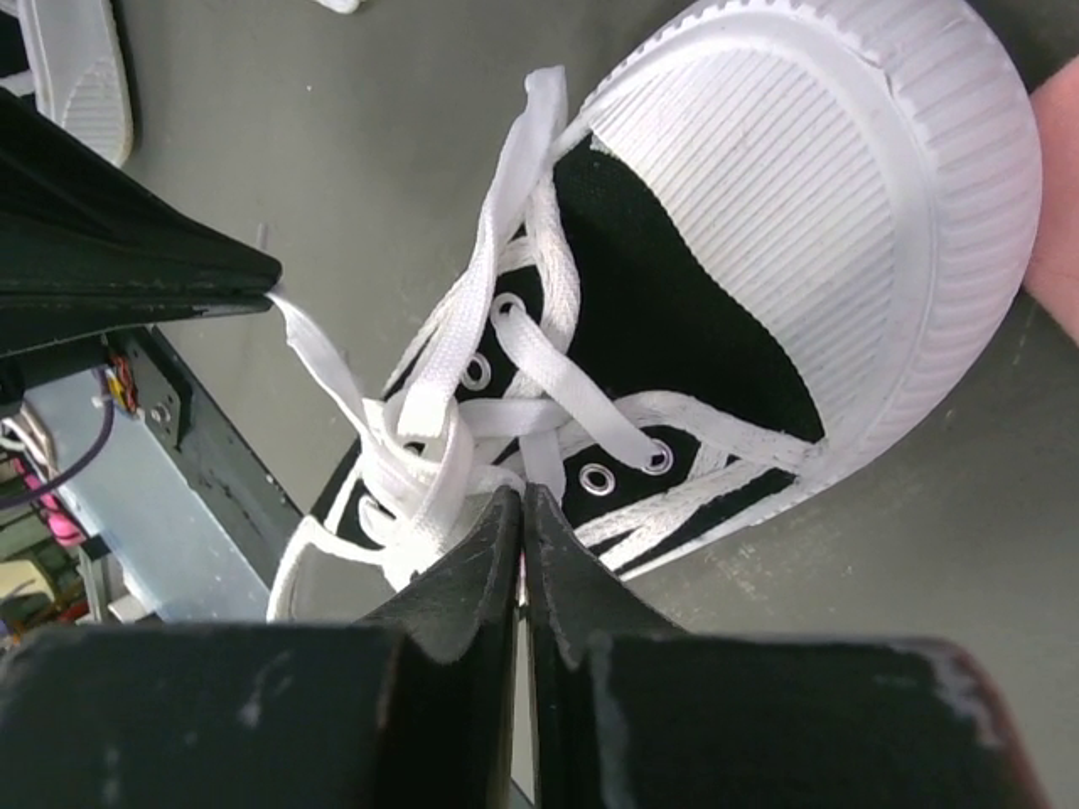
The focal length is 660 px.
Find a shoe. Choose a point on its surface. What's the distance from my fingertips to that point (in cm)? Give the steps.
Where the fingertips would meet: at (522, 499), depth ≈ 14.9 cm
Shoe: at (735, 273), depth ≈ 12.0 cm
Ahead = object depth − fingertip depth = 12.0 − 14.9 = -2.9 cm
Right of the fingertips ≈ 4.0 cm
Down from the fingertips ≈ -4.5 cm
Distance = √(ahead² + right² + down²) = √((-2.9)² + 4.0² + (-4.5)²) = 6.7 cm
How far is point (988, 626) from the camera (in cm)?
15.7
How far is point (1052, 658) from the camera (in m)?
0.151
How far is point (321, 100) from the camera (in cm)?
22.5
